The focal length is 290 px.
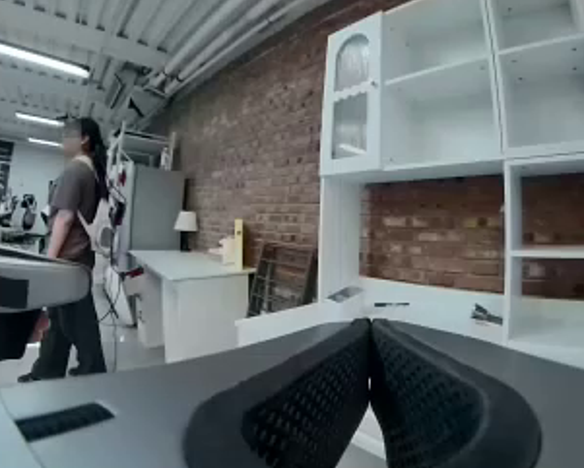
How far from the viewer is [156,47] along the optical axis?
3141mm

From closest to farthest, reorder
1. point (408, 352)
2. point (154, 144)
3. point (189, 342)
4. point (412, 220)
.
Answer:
point (408, 352)
point (412, 220)
point (189, 342)
point (154, 144)

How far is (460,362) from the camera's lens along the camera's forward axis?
0.249 ft

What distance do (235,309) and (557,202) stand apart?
184.2cm

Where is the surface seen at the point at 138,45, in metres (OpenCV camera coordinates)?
(-1.963, -2.113, 3.028)

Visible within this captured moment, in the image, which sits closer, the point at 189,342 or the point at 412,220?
the point at 412,220

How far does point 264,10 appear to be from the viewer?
5.807ft

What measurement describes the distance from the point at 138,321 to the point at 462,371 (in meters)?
2.950

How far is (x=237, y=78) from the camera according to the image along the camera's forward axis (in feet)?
8.187

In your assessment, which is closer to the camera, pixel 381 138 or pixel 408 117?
pixel 381 138

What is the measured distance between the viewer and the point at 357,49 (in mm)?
1009

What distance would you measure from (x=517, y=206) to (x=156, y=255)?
2.583 meters

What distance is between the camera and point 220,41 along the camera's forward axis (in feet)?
7.423

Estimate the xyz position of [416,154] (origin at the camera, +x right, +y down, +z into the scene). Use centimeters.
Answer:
(49.6, -31.8, 107.3)

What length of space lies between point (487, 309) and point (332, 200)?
73.6 centimetres

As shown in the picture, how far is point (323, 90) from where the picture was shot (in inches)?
63.92

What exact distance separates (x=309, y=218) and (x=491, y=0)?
4.562 feet

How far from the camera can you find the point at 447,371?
0.073 metres

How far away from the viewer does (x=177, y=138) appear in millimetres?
3605

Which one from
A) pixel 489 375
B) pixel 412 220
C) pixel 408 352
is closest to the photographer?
pixel 489 375

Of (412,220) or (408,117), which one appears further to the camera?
(412,220)

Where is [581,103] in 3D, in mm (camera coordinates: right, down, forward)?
(901, -391, 568)

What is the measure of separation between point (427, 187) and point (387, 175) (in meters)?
0.230
